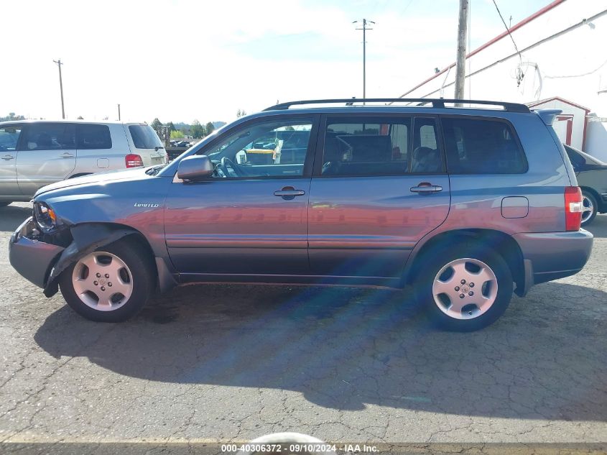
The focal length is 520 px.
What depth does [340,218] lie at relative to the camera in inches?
159

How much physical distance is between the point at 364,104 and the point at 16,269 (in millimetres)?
3401

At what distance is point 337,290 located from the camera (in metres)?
5.23

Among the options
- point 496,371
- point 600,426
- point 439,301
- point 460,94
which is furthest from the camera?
point 460,94

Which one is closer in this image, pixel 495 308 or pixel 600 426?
pixel 600 426

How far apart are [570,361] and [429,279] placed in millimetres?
1125

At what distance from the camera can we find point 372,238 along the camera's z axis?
4059 millimetres

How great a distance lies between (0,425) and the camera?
2842mm

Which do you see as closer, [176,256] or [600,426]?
[600,426]

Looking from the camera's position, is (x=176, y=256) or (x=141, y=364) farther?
(x=176, y=256)

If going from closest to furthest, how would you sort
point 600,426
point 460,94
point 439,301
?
point 600,426 → point 439,301 → point 460,94

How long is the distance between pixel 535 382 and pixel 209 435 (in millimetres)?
2107

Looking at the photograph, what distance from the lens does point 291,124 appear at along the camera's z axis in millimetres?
4309

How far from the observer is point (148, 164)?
962cm

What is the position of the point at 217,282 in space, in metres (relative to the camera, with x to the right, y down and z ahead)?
(-0.73, 0.46, 4.38)

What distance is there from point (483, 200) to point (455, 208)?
0.75ft

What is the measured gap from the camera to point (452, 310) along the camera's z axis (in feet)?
13.6

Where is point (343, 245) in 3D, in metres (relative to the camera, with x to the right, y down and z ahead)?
(0.31, 0.14, 4.09)

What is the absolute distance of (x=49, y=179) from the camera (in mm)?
9297

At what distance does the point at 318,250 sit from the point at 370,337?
0.80m

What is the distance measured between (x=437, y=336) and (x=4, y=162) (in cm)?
859

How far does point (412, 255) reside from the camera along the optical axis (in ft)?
13.4

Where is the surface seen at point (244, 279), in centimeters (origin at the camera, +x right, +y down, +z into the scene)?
(-49, 44, 432)
